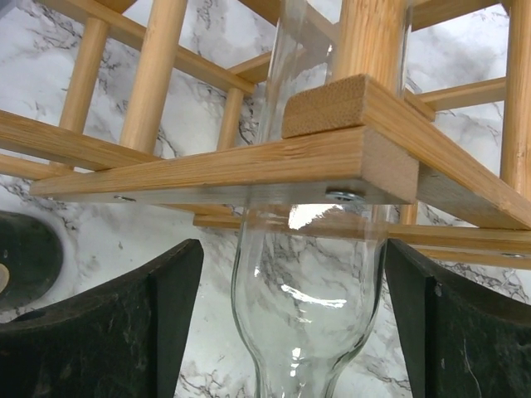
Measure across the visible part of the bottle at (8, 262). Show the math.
Actual span ≈ 6.8 cm
Opposite edges: (8, 212), (8, 309)
Span in pixels = 309 - 212 = 97 px
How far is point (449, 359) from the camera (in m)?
0.084
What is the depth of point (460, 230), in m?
0.145
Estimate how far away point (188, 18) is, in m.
0.317
